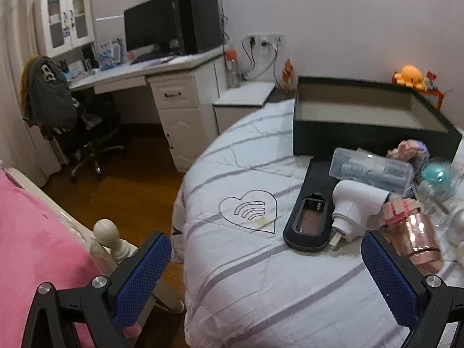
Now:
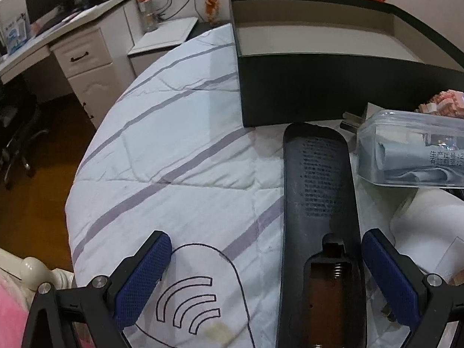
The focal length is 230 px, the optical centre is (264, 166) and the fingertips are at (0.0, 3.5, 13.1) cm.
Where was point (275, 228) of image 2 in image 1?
[297, 191]
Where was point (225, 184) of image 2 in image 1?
[279, 173]
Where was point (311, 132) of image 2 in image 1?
[325, 159]
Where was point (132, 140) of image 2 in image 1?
[236, 150]
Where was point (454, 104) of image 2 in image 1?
[407, 145]
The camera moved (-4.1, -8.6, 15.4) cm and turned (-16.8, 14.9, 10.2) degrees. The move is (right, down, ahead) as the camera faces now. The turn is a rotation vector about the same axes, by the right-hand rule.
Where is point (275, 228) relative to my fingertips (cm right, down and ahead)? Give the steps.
Same point in image 1: (297, 191)
Lens distortion: small
With the camera's turn undone = (297, 191) rotated by (16.8, -14.9, -10.2) degrees = (235, 122)
Parallax in y = 122 - 228 = -106 px
Pixels from centre = 122 - 166 = -44 px
Depth = (focal length * move down - pixels from centre * move ahead) / parallax = (230 * (-8.6) - (-44) * 15.4) / (-106) = (-1978 - (-677.6)) / (-106) = -1300.4 / (-106) = 12.3 cm
Right of the camera = (x - centre x) * depth / focal length = (275 - 264) * 12.3 / 230 = 0.6 cm
Down from the camera = (y - centre y) * depth / focal length = (228 - 166) * 12.3 / 230 = 3.3 cm
From the fingertips = (right, down, depth) - fingertips = (0.6, 3.3, 12.3) - (0.0, 3.5, 13.1) = (0.6, -0.2, -0.8) cm
Between the fingers? yes
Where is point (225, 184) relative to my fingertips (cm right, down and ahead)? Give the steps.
Same point in image 1: (279, 173)
Lens distortion: small
With the camera's turn undone = (279, 173) rotated by (16.8, -14.9, -10.2) degrees = (213, 106)
Parallax in y = 106 - 184 = -78 px
Pixels from centre = 106 - 166 = -60 px
Depth = (focal length * move down - pixels from centre * move ahead) / parallax = (230 * (-8.6) - (-60) * 15.4) / (-78) = (-1978 - (-924)) / (-78) = -1054 / (-78) = 13.5 cm
Right of the camera = (x - centre x) * depth / focal length = (225 - 264) * 13.5 / 230 = -2.3 cm
Down from the camera = (y - centre y) * depth / focal length = (184 - 166) * 13.5 / 230 = 1.1 cm
From the fingertips = (right, down, depth) - fingertips = (-2.3, 1.1, 13.5) - (0.0, 3.5, 13.1) = (-2.3, -2.4, 0.4) cm
Between the fingers? no
